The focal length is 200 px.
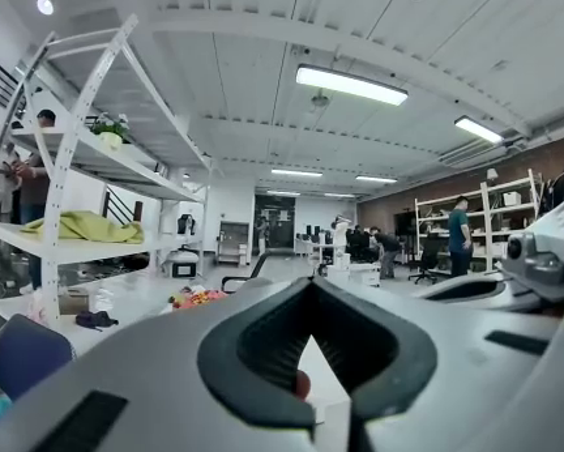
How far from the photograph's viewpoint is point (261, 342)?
0.075 meters

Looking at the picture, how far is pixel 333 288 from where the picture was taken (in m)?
0.097

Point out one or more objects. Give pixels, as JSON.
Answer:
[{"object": "flower", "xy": [193, 298]}]

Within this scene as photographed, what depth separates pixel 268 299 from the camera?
89 mm

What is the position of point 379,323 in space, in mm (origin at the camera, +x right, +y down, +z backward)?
(33, 36, -63)

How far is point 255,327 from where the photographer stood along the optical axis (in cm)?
7.2

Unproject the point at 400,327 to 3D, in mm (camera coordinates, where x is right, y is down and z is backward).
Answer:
(39, 36, -59)

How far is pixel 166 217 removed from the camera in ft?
5.471

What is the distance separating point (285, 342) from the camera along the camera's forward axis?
91 millimetres

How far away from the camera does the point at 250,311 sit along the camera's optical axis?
80mm

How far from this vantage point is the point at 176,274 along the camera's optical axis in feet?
4.571
